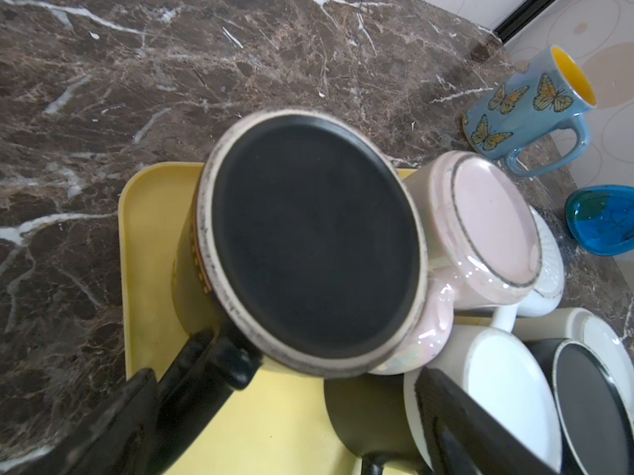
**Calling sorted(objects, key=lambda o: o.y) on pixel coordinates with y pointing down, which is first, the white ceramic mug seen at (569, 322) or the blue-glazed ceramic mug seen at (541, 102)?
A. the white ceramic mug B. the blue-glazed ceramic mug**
B. the blue-glazed ceramic mug

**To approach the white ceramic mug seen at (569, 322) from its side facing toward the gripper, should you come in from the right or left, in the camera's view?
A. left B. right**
A. left

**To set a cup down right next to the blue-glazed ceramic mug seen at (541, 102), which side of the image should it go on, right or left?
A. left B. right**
B. right

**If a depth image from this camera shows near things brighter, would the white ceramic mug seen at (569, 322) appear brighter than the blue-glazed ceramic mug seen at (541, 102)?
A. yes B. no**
A. yes

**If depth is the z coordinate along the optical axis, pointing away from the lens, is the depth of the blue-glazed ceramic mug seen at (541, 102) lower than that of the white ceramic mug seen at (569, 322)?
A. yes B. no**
B. no

